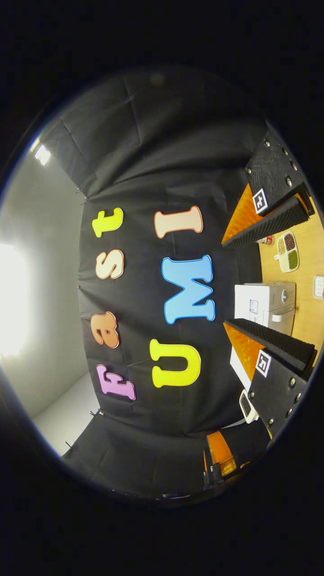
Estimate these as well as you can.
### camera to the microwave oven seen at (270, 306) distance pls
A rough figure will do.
~32 centimetres

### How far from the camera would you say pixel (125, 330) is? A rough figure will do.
~74 centimetres

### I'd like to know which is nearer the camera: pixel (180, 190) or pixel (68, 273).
Pixel (180, 190)

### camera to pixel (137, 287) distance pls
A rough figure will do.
~75 centimetres

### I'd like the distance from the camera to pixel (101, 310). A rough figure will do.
~77 centimetres

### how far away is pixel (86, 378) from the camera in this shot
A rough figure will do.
~168 centimetres

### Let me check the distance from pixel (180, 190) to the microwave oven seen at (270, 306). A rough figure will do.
~80 centimetres

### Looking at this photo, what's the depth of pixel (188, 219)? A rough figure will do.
~73 centimetres

